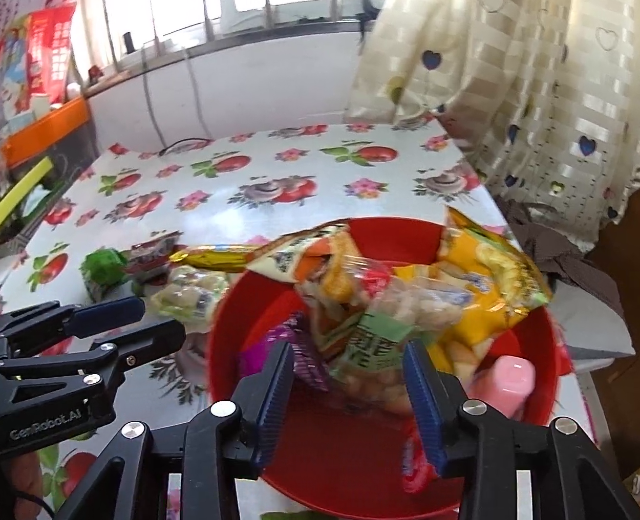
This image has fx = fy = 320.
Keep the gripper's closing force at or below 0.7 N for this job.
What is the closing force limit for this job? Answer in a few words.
0.7 N
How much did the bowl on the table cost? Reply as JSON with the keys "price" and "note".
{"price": null, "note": "The photo doesn't show what the bowl cost."}
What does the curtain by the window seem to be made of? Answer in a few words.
Thin, light fabric
Please give distance of the purple packet near (303, 358) from the spot near (411, 468). In cm, please.
8.5 centimeters
How far off is the spot at pixel (215, 286) from the red bowl near (542, 327), in cm?
25.9 centimeters
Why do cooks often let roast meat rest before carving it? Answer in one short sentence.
Resting helps the meat hold on to its juices when it is cut.
What's the length of the vector from the spot at pixel (148, 68) to the spot at pixel (286, 519), in cm?
85.2 centimeters
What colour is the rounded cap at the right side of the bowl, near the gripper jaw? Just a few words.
Pink
Guess how far the spot near (411, 468) is from the lens. In cm, please.
13.2 centimeters
